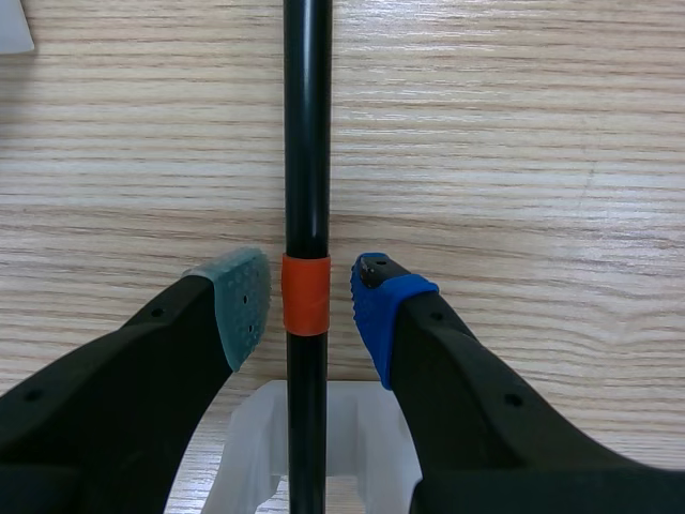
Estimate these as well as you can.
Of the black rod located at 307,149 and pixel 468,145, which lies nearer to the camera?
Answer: The black rod located at 307,149.
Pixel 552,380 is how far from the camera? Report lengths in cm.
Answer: Approximately 15.3 cm.
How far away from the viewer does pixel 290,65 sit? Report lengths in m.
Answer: Approximately 0.090 m.
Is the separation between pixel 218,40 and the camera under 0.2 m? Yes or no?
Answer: Yes.
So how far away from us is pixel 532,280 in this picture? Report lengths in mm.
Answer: Approximately 140 mm.
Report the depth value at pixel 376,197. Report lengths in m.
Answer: Approximately 0.131 m.
